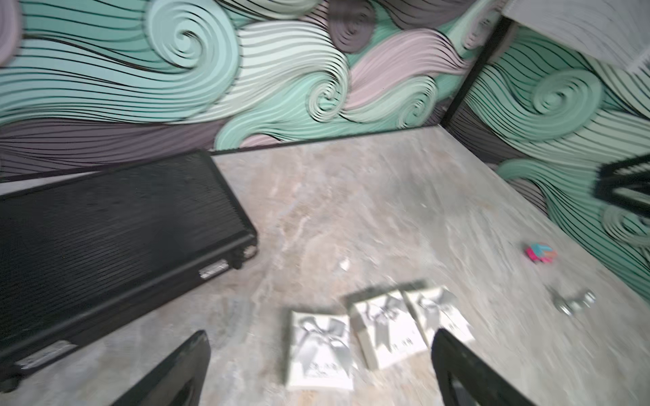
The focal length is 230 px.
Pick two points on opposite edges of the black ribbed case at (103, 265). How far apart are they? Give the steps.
Physical size ~ 21.2 cm
Edges: (58, 181), (133, 320)
Size in the image = sqrt((133 - 58)**2 + (320 - 181)**2) = 158 px
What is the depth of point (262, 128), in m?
0.549
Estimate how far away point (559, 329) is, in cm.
38.4
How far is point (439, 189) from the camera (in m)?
0.564
